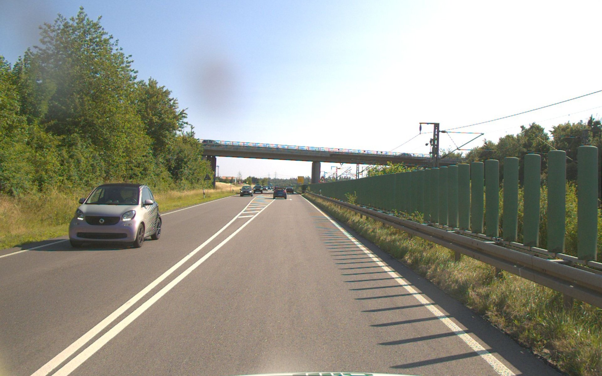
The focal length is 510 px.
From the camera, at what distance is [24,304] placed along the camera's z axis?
6634 mm

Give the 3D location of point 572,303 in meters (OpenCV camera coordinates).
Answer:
(3.10, 1.31, 5.87)

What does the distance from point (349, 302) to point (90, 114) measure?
2433 cm

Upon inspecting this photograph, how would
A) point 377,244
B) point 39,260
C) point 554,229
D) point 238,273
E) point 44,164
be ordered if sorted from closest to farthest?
point 554,229 < point 238,273 < point 39,260 < point 377,244 < point 44,164

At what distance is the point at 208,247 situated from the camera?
13.1 meters

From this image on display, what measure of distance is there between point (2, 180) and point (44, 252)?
8381mm

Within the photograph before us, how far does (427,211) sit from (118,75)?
22.6 meters

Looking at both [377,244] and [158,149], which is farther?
[158,149]

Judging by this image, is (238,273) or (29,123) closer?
(238,273)

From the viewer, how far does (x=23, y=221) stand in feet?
61.6

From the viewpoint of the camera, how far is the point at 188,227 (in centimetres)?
1899

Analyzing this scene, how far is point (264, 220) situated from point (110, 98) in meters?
13.5

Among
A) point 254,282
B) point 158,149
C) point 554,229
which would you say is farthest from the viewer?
point 158,149

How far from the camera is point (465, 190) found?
958 centimetres

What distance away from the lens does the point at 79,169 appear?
26.7 m

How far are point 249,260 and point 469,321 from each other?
560 cm

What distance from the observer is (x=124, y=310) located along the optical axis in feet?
21.6

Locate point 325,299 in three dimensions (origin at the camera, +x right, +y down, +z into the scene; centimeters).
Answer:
(27, 152, 704)

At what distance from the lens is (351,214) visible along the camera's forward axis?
25.3m

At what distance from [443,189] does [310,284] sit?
4250mm

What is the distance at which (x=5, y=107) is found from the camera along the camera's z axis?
56.1 feet

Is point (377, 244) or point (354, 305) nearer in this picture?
point (354, 305)

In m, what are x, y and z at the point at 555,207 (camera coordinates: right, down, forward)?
(3.20, 0.28, 6.49)
